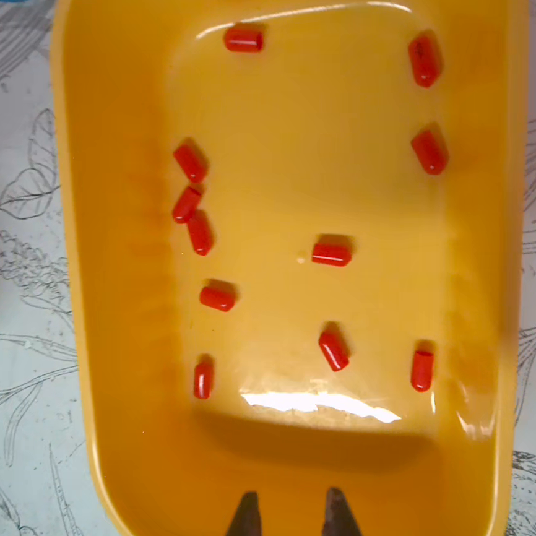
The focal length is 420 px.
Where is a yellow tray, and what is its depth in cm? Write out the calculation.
Pixel: (67, 172)
Opposite edges: (68, 266), (520, 266)
Apparent size = 520 - 68 = 452 px
Actual size ≈ 16.5 cm
Distance from the camera = focal length · actual size / apparent size = 420 · 16.5 / 452 = 15.3 cm
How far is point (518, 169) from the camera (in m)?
0.13
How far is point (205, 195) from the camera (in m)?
0.22
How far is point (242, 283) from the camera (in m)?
0.22
